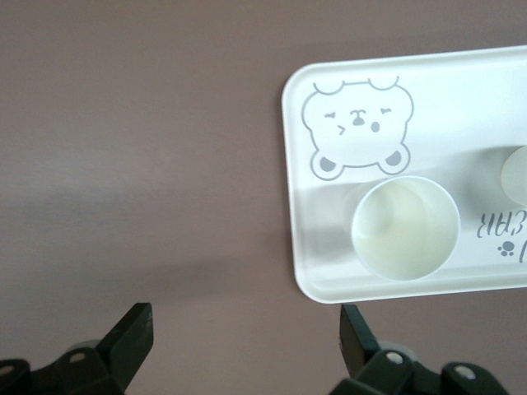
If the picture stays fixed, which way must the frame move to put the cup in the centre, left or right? right
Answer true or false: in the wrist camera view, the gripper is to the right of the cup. false
